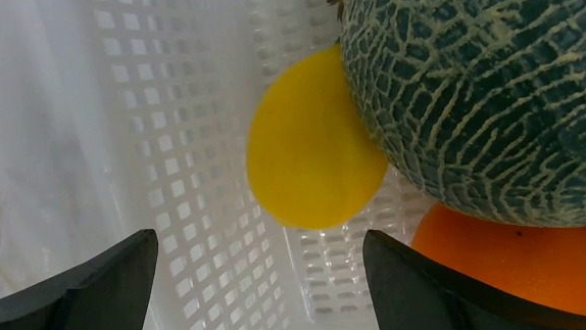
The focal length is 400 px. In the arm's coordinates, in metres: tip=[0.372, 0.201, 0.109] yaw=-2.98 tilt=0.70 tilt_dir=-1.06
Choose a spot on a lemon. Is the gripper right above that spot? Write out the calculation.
Lemon: pixel (316, 168)
Going straight down, the gripper lands at: (283, 211)
Error right in the picture ≈ 0.017 m
Error up in the picture ≈ 0.023 m
Picture right, in the arm's axes = (cos(yaw), sin(yaw)) = (cos(-2.98), sin(-2.98)) = (-0.987, -0.161)
Picture up, in the arm's axes = (-sin(yaw), cos(yaw)) = (0.161, -0.987)
Move = error right · picture right + error up · picture up = 0.017 · (-0.987, -0.161) + 0.023 · (0.161, -0.987) = (-0.013, -0.025) m
Goal = tip + move = (0.372, 0.201) + (-0.013, -0.025) = (0.359, 0.176) m
Length of the move = √((-0.013)² + (-0.025)²) = 0.028 m
Lined up (within 0.02 m)? 0.028 ≥ 0.02, so no
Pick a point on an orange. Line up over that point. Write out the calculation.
Orange: pixel (537, 265)
Going straight down, the gripper lands at: (283, 211)
Error right in the picture ≈ 0.101 m
Error up in the picture ≈ -0.009 m
Picture right, in the arm's axes = (cos(yaw), sin(yaw)) = (cos(-2.98), sin(-2.98)) = (-0.987, -0.161)
Picture up, in the arm's axes = (-sin(yaw), cos(yaw)) = (0.161, -0.987)
Move = error right · picture right + error up · picture up = 0.101 · (-0.987, -0.161) + (-0.009) · (0.161, -0.987) = (-0.101, -0.007) m
Goal = tip + move = (0.372, 0.201) + (-0.101, -0.007) = (0.271, 0.194) m
Length of the move = √((-0.101)² + (-0.007)²) = 0.101 m
Lined up before the move (within 0.02 m)? 0.101 ≥ 0.02, so no
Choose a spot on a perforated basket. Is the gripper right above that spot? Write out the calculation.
Perforated basket: pixel (108, 65)
Going straight down, the gripper lands at: (283, 211)
Error right in the picture ≈ -0.060 m
Error up in the picture ≈ 0.065 m
Picture right, in the arm's axes = (cos(yaw), sin(yaw)) = (cos(-2.98), sin(-2.98)) = (-0.987, -0.161)
Picture up, in the arm's axes = (-sin(yaw), cos(yaw)) = (0.161, -0.987)
Move = error right · picture right + error up · picture up = -0.060 · (-0.987, -0.161) + 0.065 · (0.161, -0.987) = (0.070, -0.054) m
Goal = tip + move = (0.372, 0.201) + (0.070, -0.054) = (0.442, 0.147) m
Length of the move = √(0.070² + (-0.054)²) = 0.088 m
Lined up (within 0.02 m)? 0.088 ≥ 0.02, so no
